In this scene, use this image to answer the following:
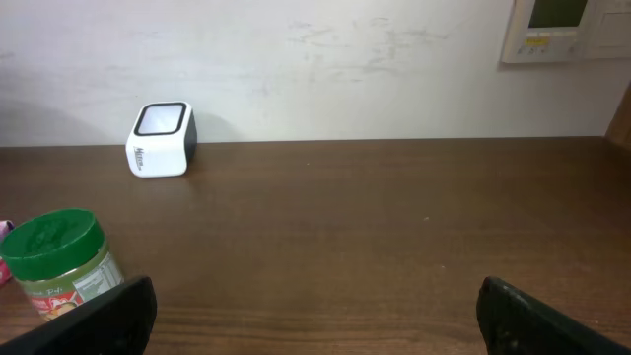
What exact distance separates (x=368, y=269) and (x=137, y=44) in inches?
20.86

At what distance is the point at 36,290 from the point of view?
9.71 inches

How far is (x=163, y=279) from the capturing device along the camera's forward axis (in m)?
0.326

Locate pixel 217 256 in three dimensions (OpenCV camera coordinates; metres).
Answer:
(-0.105, 0.089, 0.353)

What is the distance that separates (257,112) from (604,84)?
2.056ft

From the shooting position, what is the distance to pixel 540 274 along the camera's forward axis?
1.046 feet

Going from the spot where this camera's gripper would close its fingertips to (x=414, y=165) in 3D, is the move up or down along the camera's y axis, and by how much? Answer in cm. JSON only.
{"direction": "up", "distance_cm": 5.3}

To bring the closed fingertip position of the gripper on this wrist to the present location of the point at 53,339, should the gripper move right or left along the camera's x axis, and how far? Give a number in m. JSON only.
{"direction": "left", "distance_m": 0.050}

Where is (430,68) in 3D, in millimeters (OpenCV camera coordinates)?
(206, -189, 558)

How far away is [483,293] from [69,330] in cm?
10.2

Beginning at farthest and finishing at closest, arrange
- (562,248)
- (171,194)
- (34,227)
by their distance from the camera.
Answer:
(171,194), (562,248), (34,227)

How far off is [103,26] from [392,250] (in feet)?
1.911

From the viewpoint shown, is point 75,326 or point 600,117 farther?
point 600,117

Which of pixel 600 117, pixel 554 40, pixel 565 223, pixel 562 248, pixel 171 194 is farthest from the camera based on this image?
pixel 600 117

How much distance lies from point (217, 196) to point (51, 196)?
0.254 meters

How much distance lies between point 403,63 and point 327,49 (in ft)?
0.441

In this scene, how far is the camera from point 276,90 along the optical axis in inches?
22.92

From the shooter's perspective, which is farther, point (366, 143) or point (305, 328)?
point (366, 143)

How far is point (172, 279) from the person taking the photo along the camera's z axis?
1.069 ft

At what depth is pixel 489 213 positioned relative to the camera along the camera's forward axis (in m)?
0.409

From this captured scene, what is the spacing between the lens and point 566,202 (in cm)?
42.6

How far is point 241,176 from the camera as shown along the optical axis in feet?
1.687

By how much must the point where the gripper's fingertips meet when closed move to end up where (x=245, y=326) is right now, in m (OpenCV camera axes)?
(-0.057, 0.095, 0.180)

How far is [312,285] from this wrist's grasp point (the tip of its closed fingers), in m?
0.230

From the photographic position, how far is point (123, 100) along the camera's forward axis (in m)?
0.597

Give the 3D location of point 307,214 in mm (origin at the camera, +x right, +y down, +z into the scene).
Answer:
(-7, 49, 416)

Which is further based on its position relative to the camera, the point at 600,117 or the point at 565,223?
the point at 600,117
